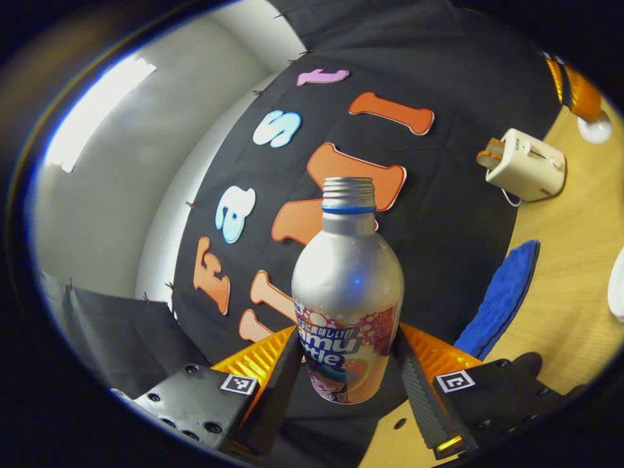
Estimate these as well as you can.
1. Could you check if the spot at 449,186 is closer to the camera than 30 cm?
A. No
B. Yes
A
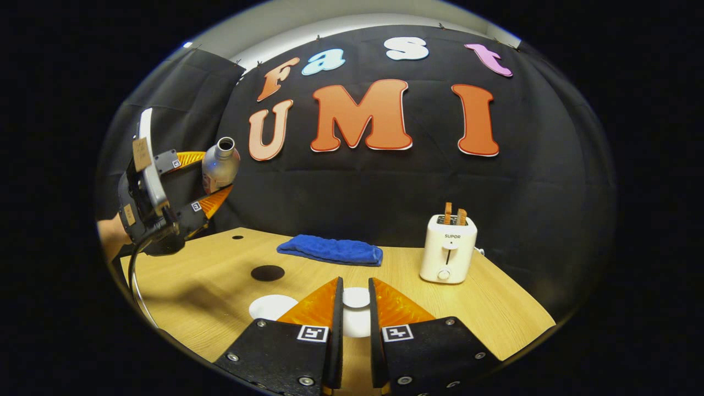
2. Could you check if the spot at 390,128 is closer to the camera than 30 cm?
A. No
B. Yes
A
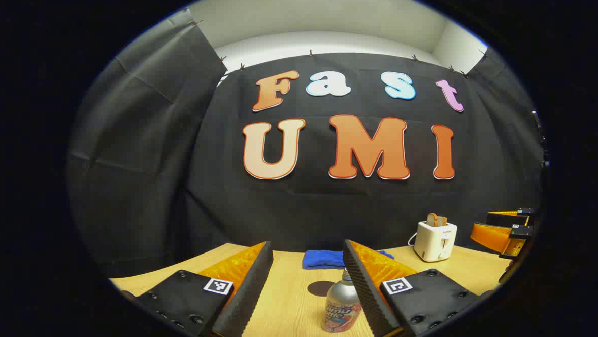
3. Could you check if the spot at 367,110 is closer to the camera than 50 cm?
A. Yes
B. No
B
